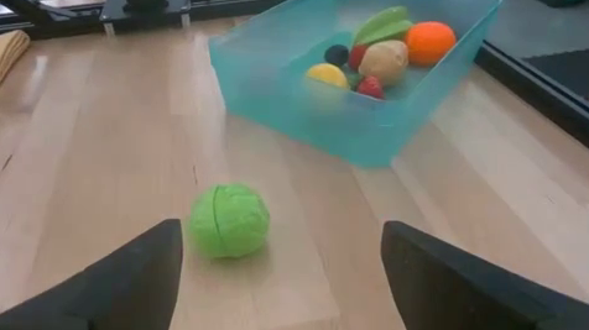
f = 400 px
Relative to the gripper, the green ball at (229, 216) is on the left.
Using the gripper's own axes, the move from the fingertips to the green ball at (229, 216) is 0.023 m left, 0.054 m down and 0.125 m forward.
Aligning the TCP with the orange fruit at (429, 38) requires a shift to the right.
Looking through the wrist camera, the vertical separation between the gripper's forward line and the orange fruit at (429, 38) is 0.042 m up.
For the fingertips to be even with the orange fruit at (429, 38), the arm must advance 0.347 m.
